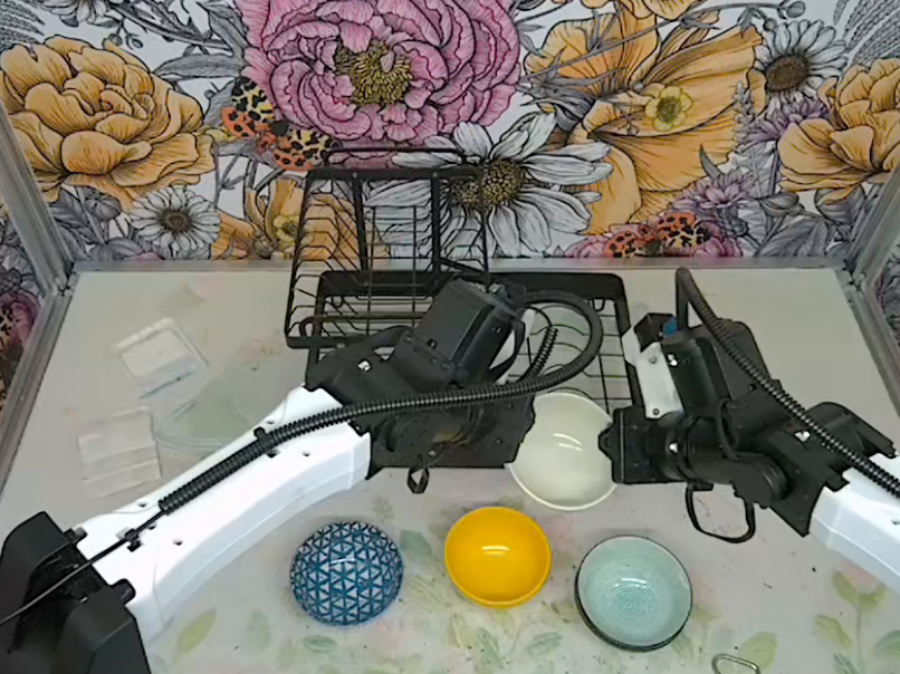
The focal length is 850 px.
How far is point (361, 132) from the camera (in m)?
1.105
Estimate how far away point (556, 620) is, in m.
0.904
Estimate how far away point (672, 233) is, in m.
1.253
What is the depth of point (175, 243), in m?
1.261
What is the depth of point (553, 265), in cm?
129.3
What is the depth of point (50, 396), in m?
1.090
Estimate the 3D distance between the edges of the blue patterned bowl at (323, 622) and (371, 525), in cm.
11.2
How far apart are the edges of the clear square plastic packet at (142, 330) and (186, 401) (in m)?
0.130
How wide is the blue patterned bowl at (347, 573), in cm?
11.8
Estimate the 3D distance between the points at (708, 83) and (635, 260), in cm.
31.4
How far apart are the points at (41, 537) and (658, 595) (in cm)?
62.9
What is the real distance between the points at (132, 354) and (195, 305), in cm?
12.3
